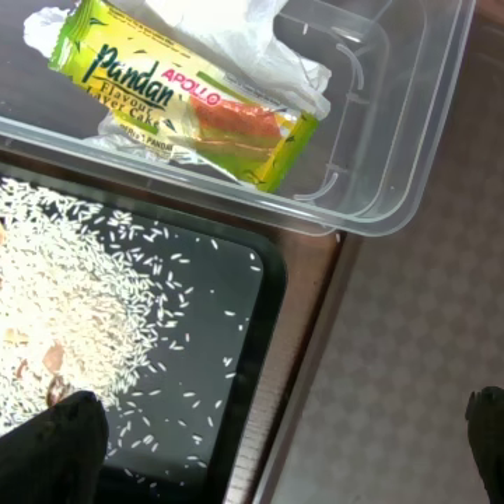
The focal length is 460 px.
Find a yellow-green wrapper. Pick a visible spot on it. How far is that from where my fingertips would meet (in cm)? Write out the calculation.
Where the fingertips would meet: at (279, 414), depth ≈ 9.5 cm
Yellow-green wrapper: at (178, 102), depth ≈ 24.6 cm
Ahead = object depth - fingertip depth = 24.6 - 9.5 = 15.1 cm
Right of the fingertips ≈ -5.6 cm
Down from the fingertips ≈ -11.5 cm
Straight-line distance = √(ahead² + right² + down²) = √(15.1² + (-5.6)² + (-11.5)²) = 19.8 cm
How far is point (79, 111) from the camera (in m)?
0.269
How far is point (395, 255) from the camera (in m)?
0.300
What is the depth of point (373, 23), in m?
0.284
